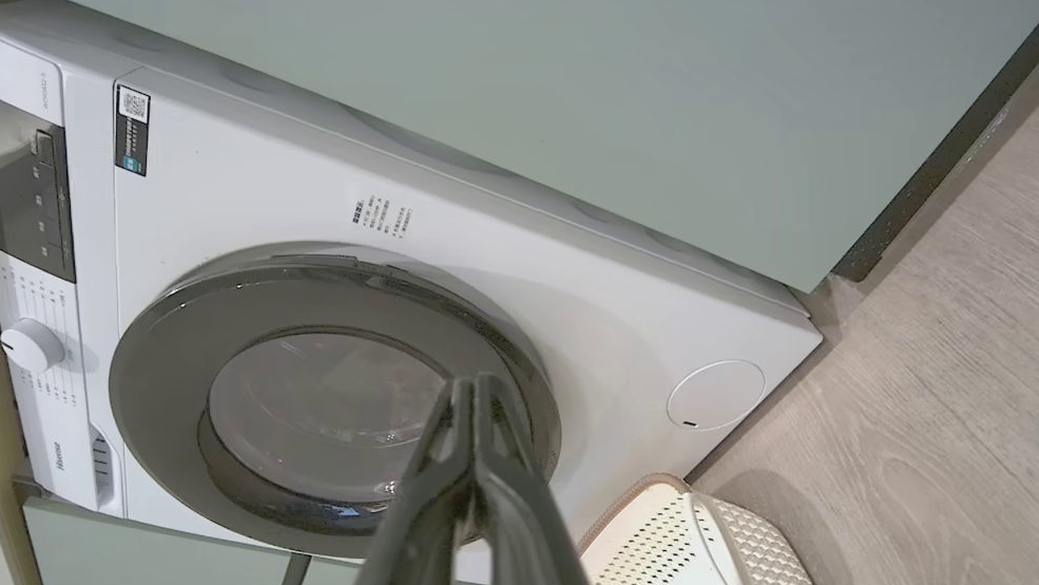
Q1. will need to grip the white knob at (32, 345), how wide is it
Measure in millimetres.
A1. 56 millimetres

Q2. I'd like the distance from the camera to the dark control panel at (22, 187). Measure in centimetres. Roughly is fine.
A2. 44 centimetres

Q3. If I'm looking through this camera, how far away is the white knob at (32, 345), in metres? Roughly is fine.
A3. 0.52 metres

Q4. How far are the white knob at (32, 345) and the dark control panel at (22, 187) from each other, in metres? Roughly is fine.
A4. 0.17 metres

